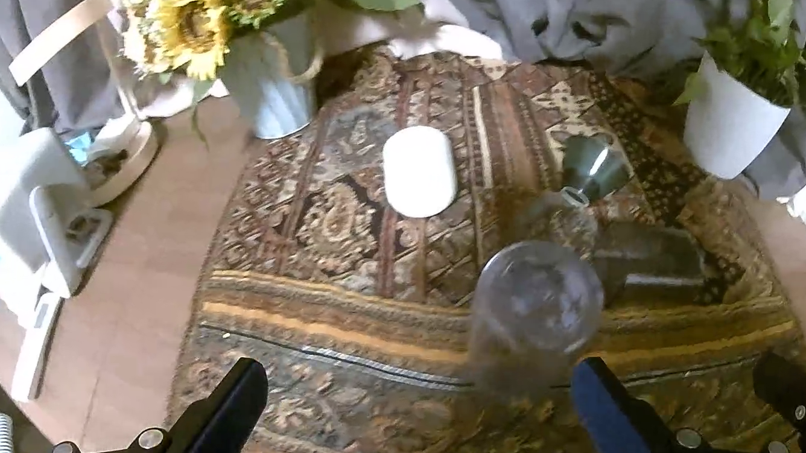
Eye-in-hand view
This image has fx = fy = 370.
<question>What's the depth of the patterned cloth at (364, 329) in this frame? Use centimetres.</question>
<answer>~29.7 centimetres.</answer>
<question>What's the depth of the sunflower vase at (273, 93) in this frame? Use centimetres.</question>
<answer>~39.1 centimetres.</answer>
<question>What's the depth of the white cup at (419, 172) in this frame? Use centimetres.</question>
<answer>~32.6 centimetres.</answer>
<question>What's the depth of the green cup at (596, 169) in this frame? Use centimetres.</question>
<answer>~32.8 centimetres.</answer>
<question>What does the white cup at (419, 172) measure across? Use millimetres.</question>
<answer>~66 millimetres.</answer>
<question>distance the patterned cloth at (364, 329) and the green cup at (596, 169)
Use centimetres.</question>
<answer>~26.4 centimetres.</answer>
